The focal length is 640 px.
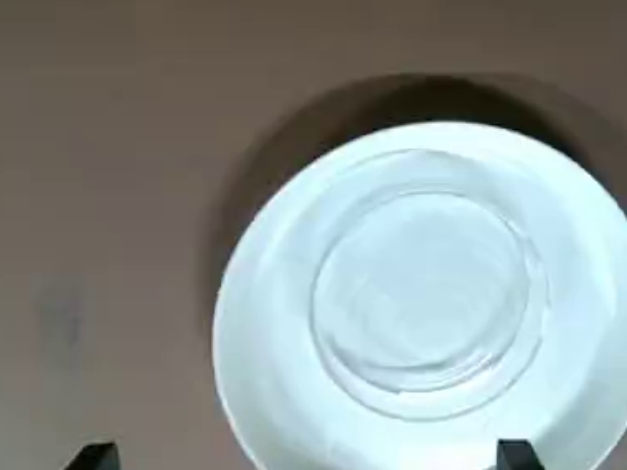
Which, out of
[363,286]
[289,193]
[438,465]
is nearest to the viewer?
[289,193]

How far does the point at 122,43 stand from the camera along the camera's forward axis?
0.831ft

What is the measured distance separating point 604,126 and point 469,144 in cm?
6.2

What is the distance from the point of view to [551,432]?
11.30 inches

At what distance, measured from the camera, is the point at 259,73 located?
25.6 centimetres

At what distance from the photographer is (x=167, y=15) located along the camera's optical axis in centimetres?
25.1

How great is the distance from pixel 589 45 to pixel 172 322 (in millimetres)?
210

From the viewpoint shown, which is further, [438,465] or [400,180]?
[438,465]

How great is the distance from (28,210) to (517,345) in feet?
0.707

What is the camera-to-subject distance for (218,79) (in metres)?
0.257

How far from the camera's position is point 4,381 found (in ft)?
0.932

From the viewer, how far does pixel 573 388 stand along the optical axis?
28.4 centimetres

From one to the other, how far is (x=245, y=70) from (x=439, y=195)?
94mm

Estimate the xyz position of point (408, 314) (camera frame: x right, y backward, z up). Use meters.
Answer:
(0.041, -0.276, -0.034)

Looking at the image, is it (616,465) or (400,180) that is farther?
(616,465)

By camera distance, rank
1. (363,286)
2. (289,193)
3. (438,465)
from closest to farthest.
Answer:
(289,193)
(363,286)
(438,465)

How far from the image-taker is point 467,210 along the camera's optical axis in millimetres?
264

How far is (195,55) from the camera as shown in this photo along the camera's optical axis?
25.4cm

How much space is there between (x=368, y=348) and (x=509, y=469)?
0.513ft

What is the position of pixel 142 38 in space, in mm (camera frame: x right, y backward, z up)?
(-67, -253, 77)

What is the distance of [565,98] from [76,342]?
231mm

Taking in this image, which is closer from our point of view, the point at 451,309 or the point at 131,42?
the point at 131,42

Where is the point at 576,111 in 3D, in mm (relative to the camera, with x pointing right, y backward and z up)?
(110, -260, 52)
